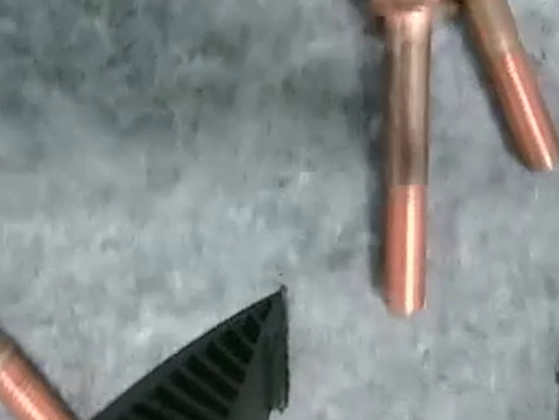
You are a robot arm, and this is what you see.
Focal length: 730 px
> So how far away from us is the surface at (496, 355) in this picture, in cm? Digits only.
17.1
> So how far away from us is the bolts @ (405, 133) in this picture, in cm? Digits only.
15.5
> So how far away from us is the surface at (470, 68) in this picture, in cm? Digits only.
16.0
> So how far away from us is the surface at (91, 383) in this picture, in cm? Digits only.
17.7
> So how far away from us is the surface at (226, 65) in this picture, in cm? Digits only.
16.3
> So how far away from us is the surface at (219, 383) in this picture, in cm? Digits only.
10.9
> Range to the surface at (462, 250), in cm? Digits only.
16.7
